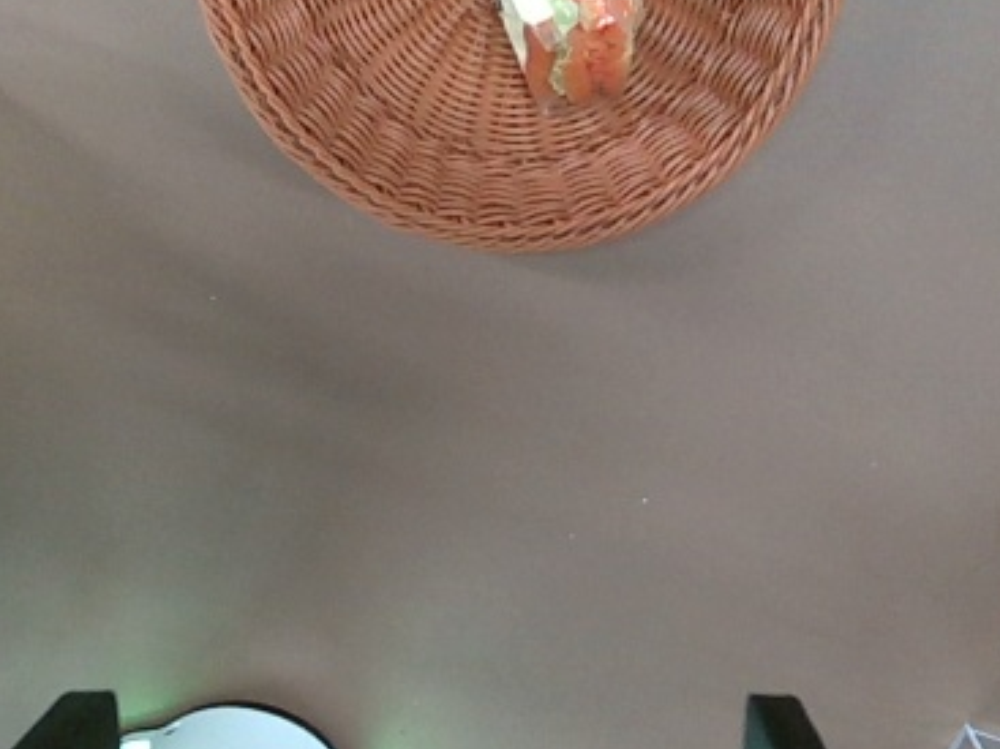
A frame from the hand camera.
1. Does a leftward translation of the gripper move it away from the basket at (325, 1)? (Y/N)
N
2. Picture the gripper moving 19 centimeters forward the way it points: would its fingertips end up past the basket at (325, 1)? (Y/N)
N
